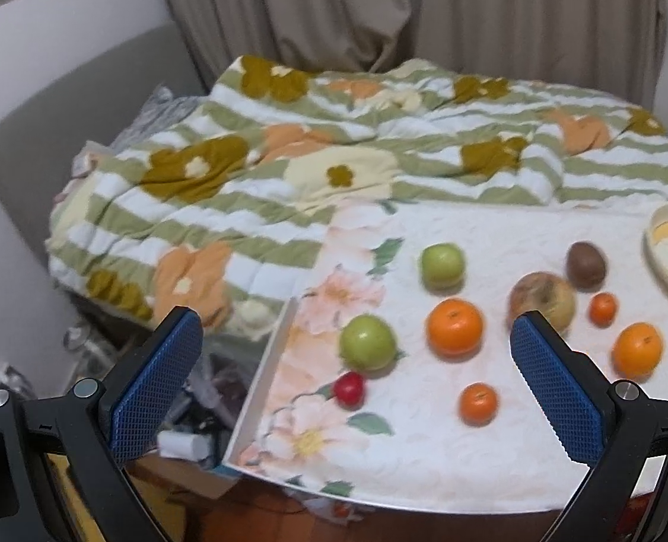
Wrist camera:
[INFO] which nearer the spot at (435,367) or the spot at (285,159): the spot at (435,367)
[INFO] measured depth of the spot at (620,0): 81 cm
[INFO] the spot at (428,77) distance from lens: 116 cm
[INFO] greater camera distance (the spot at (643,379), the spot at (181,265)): the spot at (181,265)
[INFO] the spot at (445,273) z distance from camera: 39 cm
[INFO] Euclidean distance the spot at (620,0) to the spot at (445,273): 152 cm
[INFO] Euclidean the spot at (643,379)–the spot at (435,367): 24 cm
